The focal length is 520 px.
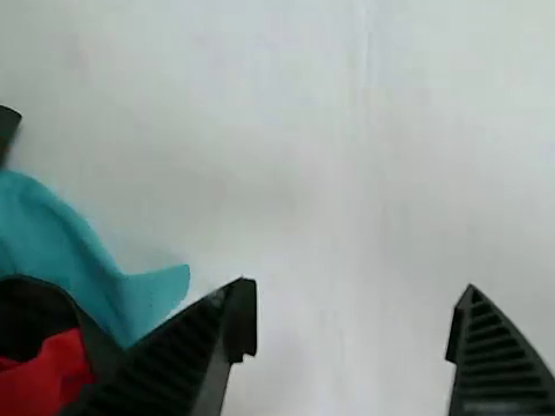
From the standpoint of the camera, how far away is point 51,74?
8.20 inches

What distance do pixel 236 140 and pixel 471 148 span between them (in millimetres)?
84

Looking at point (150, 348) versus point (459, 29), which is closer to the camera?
point (150, 348)

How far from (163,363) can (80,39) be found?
0.154 m

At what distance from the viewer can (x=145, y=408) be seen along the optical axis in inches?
3.46

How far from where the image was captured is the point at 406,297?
0.187 meters

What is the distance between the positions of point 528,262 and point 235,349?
11.5cm

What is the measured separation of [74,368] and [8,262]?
5.0 centimetres

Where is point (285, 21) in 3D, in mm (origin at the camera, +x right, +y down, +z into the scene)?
(3, -68, 193)

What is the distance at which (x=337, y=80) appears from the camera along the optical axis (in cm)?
19.0

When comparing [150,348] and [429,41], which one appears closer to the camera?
[150,348]

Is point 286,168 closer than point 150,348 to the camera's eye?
No

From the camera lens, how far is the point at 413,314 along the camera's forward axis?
7.36 inches

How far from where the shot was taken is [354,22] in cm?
18.9

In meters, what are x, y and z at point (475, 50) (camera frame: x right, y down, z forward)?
(0.069, -0.055, 0.182)

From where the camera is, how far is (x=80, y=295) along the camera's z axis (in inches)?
7.83

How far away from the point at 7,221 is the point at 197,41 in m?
0.099

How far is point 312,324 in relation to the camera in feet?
0.633

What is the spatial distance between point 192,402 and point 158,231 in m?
0.118

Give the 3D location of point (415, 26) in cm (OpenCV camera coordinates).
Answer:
(4.9, -6.4, 18.6)

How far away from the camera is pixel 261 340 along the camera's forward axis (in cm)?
19.6
